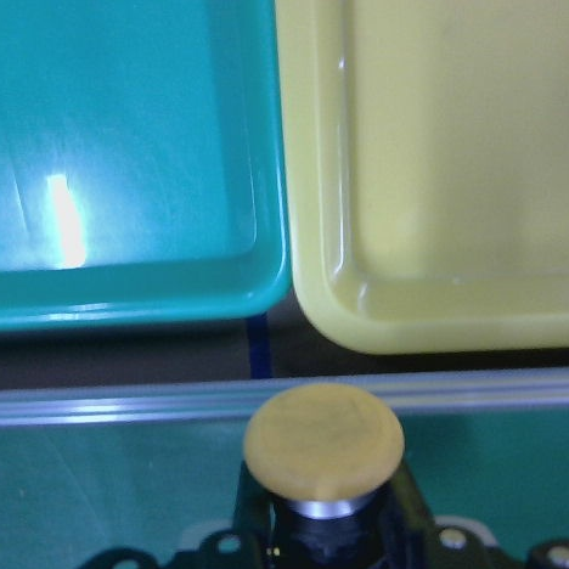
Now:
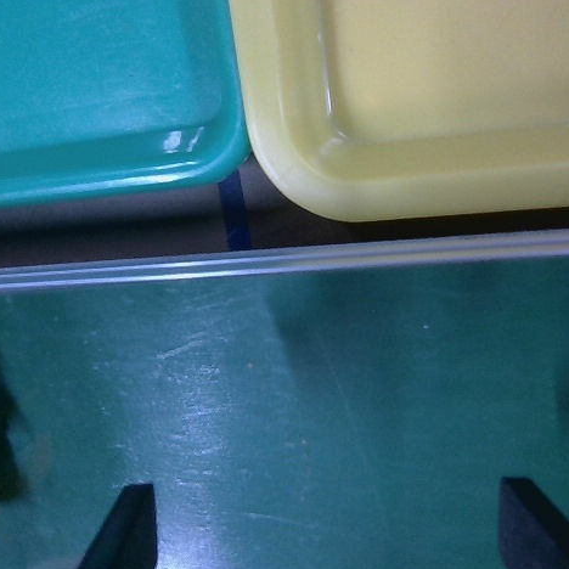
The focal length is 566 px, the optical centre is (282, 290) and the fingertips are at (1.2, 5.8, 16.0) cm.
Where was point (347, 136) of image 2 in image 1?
[362, 275]
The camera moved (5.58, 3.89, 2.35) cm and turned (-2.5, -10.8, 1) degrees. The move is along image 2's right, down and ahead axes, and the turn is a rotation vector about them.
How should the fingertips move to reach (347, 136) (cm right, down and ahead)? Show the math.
In image 1: (362, 275)
Lens distortion: small
With the camera's turn undone = (362, 275) rotated by (2.5, 10.8, -1) degrees = (475, 246)
Disparity in x = 475 - 347 = 128 px
Pixels from centre = 475 - 282 = 193 px
Depth = (focal length * move right - pixels from centre * move ahead) / disparity = (566 * 5.58 - 193 * 2.35) / 128 = (3158.28 - 453.55) / 128 = 2704.73 / 128 = 21.1 cm
Right of the camera = (x - centre x) * depth / focal length = (347 - 282) * 21.1 / 566 = 2.4 cm
Down from the camera = (y - centre y) * depth / focal length = (136 - 290) * 21.1 / 566 = -5.7 cm
Offset = (right, down, depth) - fingertips = (2.4, -5.7, 21.1) - (1.2, 5.8, 16.0) = (1.2, -11.5, 5.1) cm
If I closed now, would that point be between the fingertips? no
